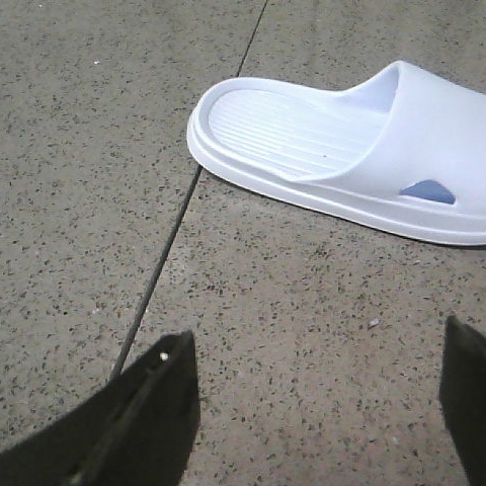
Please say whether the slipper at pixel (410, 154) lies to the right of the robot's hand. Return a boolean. True
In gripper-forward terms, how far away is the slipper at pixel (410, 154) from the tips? Estimated 17.2 cm.
